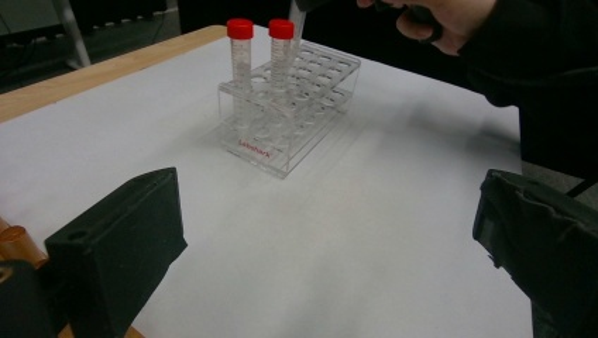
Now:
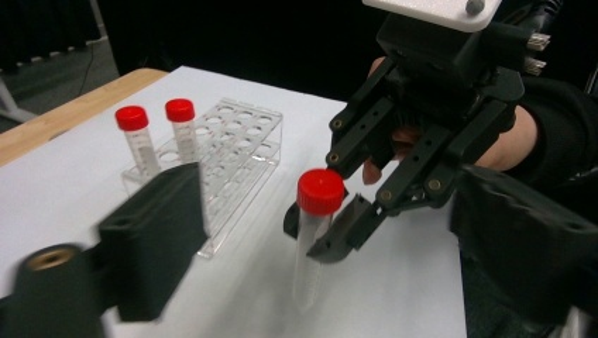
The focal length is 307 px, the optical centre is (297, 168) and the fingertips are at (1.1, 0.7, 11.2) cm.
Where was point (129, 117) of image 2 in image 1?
[239, 26]
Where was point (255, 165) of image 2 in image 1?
[325, 111]
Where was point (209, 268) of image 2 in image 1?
[282, 186]
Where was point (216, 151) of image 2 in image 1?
[300, 82]
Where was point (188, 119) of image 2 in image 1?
[287, 37]
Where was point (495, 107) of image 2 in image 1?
out of view
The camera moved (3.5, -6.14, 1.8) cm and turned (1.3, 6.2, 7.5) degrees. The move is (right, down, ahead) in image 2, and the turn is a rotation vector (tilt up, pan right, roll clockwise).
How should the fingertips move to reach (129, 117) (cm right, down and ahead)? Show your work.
Same point in image 1: (239, 26)
Lens distortion: small
With the camera's turn undone = (239, 26) rotated by (-1.3, -6.2, -7.5) degrees = (186, 41)
Disparity in y = 41 − 117 = -76 px
Pixels from centre = 41 − 168 = -127 px
Depth = (focal length × move down − pixels from centre × move ahead) ÷ disparity = (307 × (-6.14) − (-127) × 1.8) ÷ (-76) = (-1884.98 − (-228.6)) ÷ (-76) = -1656.38 ÷ (-76) = 21.8 cm
Right of the camera ≈ -12.1 cm
Down from the camera ≈ -3.7 cm
Offset = (right, down, depth) − fingertips = (-12.1, -3.7, 21.8) − (1.1, 0.7, 11.2) = (-13.2, -4.4, 10.6) cm
Would closing now pinch that exact spot? no
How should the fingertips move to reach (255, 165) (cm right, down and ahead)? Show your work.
Same point in image 1: (325, 111)
Lens distortion: small
With the camera's turn undone = (325, 111) rotated by (-1.3, -6.2, -7.5) degrees = (285, 117)
Disparity in y = 117 − 165 = -48 px
Pixels from centre = 117 − 168 = -51 px
Depth = (focal length × move down − pixels from centre × move ahead) ÷ disparity = (307 × (-6.14) − (-51) × 1.8) ÷ (-48) = (-1884.98 − (-91.8)) ÷ (-48) = -1793.18 ÷ (-48) = 37.4 cm
Right of the camera = (x − centre x) × depth ÷ focal length = (255 − 297) × 37.4 ÷ 307 = -5.1 cm
Down from the camera = (y − centre y) × depth ÷ focal length = (165 − 168) × 37.4 ÷ 307 = -0.4 cm
Offset = (right, down, depth) − fingertips = (-5.1, -0.4, 37.4) − (1.1, 0.7, 11.2) = (-6.2, -1.1, 26.2) cm
Would closing now pinch that exact spot? no
